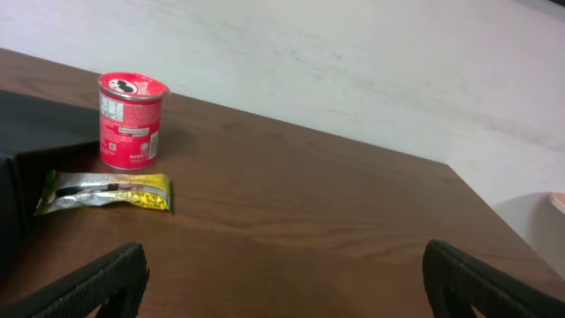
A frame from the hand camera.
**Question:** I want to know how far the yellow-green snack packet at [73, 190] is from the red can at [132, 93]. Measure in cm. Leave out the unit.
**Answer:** 11.8

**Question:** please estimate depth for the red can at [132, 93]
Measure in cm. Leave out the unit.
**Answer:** 32.0

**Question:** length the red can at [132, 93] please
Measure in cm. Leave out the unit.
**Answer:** 11.8

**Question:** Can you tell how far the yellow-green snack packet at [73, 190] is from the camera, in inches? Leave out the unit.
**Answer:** 11.1

